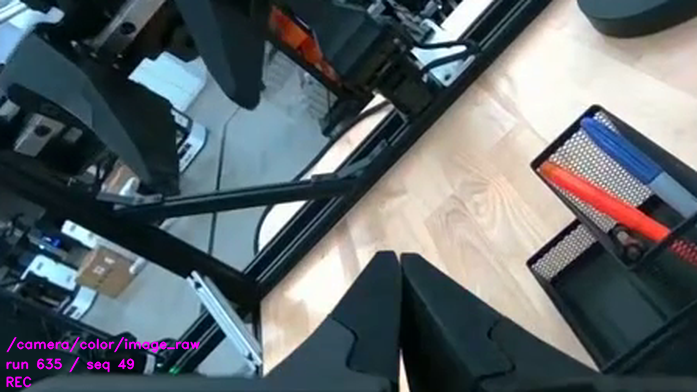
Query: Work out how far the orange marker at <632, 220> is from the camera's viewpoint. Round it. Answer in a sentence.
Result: The depth is 0.29m.
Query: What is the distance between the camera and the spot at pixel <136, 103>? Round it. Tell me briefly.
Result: Looks like 0.18m.
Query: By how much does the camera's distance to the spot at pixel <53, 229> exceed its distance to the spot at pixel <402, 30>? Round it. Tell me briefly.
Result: by 4.28m
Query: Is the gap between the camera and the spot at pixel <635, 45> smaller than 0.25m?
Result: no
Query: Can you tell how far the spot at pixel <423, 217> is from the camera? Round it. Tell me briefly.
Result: Around 0.54m.
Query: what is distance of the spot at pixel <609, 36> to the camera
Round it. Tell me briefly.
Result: Looks like 0.47m.
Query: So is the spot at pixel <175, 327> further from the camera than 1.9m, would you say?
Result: yes
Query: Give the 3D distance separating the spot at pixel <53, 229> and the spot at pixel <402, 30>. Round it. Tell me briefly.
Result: Around 5.21m, point to point.
